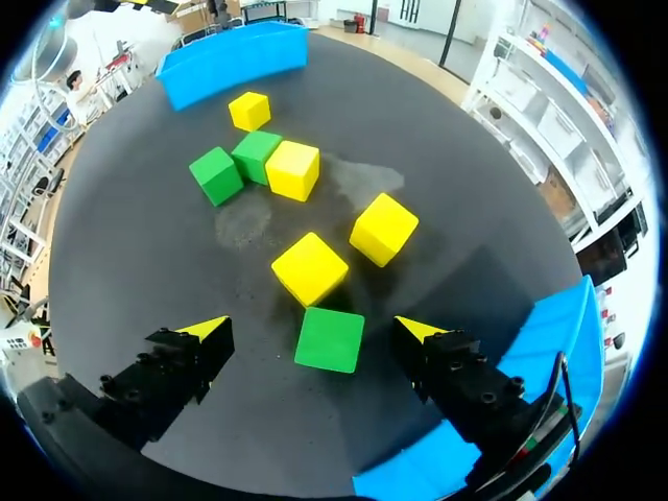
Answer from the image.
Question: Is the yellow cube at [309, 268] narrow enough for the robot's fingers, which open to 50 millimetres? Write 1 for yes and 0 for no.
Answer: 1

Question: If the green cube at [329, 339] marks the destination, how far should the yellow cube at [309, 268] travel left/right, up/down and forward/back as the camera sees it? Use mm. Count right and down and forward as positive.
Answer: [10, 32, -16]

